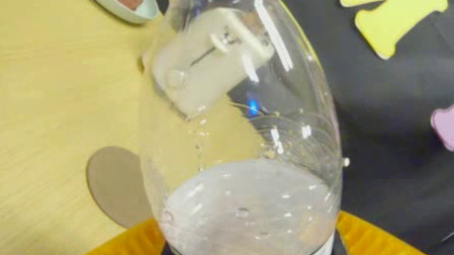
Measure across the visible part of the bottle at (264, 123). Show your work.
True size: about 5.6 cm
Opposite edges: (140, 123), (336, 123)
Size in pixels = 336 - 140 = 196 px
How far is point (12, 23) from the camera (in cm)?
31.1
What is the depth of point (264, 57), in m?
0.082
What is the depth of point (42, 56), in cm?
32.8
